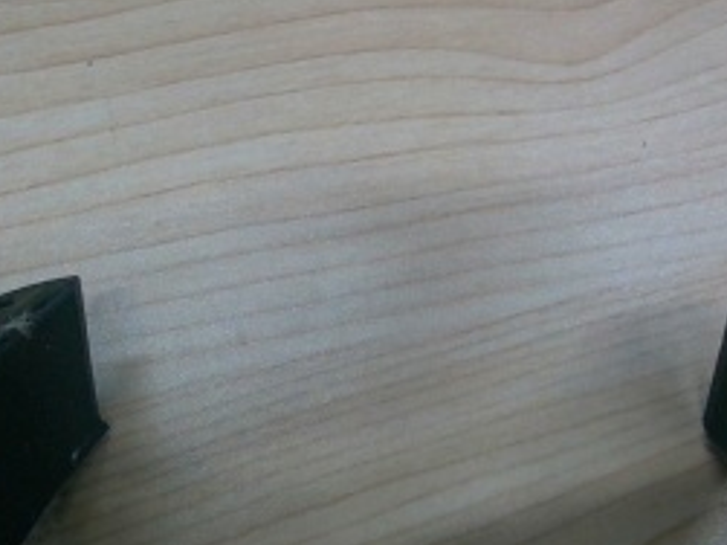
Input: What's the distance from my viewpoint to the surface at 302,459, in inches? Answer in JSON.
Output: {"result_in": 3.7}
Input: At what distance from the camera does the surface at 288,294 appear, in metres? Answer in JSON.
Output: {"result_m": 0.106}
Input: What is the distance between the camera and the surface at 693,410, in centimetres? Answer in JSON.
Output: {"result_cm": 10.1}
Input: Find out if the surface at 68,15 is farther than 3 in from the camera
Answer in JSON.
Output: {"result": true}
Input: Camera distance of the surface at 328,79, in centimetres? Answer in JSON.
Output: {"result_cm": 12.5}
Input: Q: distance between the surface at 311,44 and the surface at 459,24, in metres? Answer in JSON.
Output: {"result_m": 0.031}
